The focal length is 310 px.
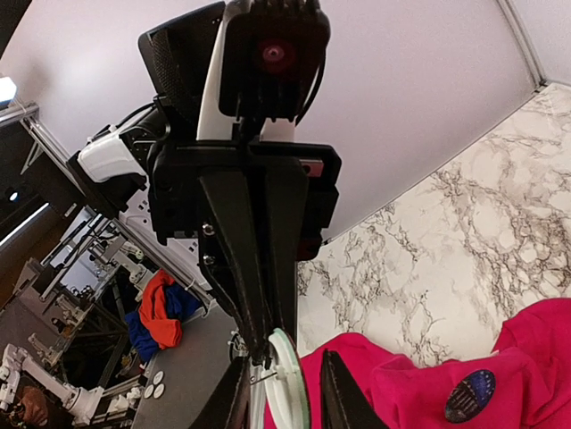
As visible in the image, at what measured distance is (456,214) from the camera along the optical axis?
430 millimetres

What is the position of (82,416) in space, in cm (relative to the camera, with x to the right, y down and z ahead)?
(-62.1, 64.4, 68.8)

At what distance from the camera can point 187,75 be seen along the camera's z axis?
0.572ft

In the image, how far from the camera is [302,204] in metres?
0.132

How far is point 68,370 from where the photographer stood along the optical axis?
2432 mm

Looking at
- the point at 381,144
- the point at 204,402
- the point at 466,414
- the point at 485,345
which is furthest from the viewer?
the point at 381,144

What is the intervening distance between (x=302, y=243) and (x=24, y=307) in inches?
141.84

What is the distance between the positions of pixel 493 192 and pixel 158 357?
895 millimetres

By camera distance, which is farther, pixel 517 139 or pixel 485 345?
pixel 517 139

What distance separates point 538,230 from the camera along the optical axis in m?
0.294

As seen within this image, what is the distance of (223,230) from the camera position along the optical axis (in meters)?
0.120

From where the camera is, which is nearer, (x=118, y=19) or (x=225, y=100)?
(x=225, y=100)

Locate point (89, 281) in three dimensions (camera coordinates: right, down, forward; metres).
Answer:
(-2.436, 0.885, 3.397)

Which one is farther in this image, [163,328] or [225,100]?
[163,328]

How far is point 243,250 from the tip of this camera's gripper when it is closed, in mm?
46

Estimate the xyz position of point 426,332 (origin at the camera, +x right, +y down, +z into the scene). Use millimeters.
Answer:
(182, 146, 327)

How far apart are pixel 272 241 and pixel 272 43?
73mm

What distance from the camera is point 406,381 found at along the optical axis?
0.169 metres

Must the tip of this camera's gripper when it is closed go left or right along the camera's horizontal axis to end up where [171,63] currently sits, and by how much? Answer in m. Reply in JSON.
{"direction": "left", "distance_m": 0.068}

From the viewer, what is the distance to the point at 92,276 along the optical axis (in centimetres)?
346.6

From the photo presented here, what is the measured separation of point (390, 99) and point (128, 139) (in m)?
0.499

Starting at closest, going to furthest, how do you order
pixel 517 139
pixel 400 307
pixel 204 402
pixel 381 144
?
pixel 400 307
pixel 517 139
pixel 204 402
pixel 381 144

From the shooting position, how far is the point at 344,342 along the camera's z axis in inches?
15.39

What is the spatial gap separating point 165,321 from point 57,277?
36.6cm

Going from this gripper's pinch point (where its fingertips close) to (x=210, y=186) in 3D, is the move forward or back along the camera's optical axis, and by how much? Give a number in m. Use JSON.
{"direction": "forward", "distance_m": 0.034}

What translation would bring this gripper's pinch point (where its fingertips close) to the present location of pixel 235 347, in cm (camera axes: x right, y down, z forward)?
(-8.6, 21.2, 46.8)

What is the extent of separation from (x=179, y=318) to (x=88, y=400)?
0.452m
